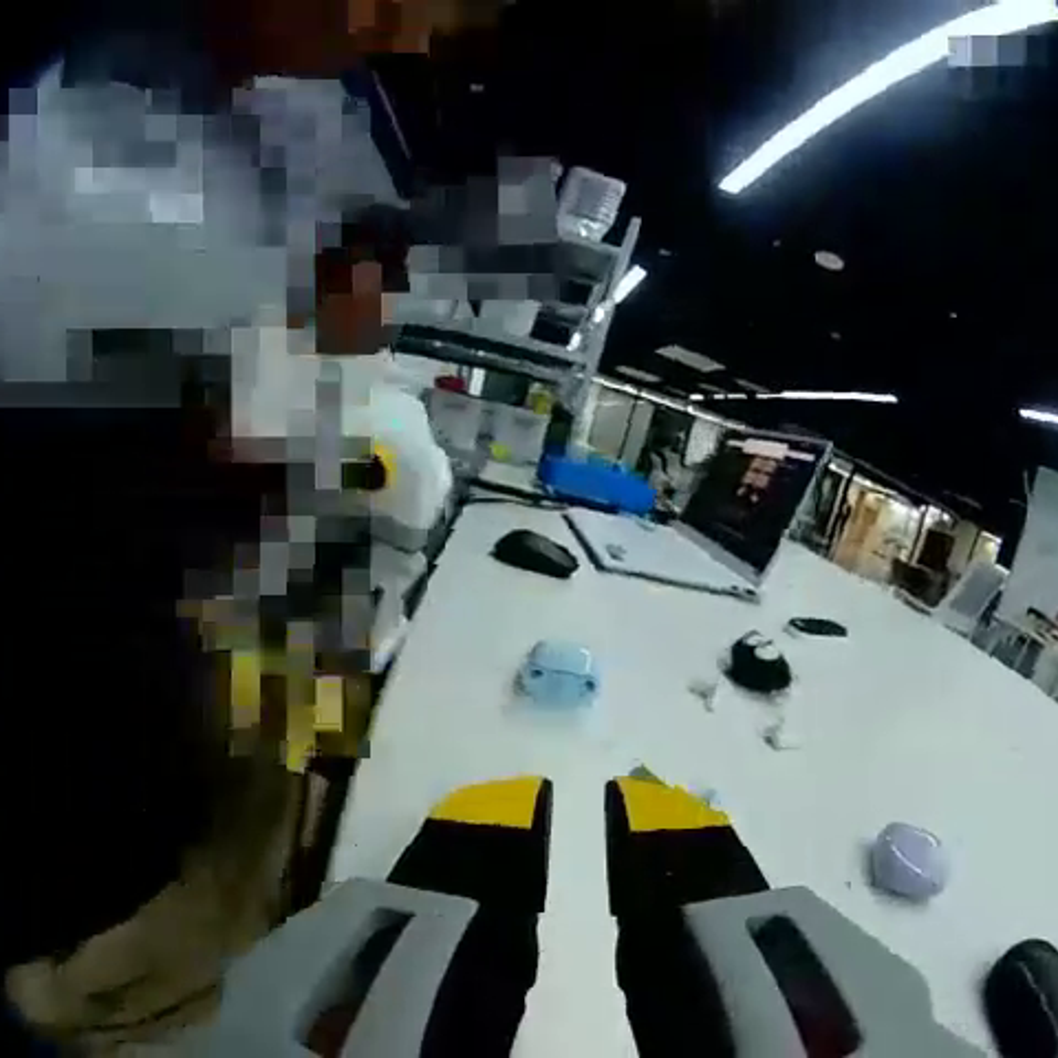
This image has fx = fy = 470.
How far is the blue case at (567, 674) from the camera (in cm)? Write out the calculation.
Real size ≈ 5.3 cm
Edge pixels: (516, 674), (598, 674)
Size in the image = 598 − 516 = 82 px
Distance = focal length × real size / size in the image = 470 × 5.3 / 82 = 30.4 cm
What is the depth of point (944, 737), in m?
0.353
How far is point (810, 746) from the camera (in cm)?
30.3
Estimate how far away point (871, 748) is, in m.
0.314
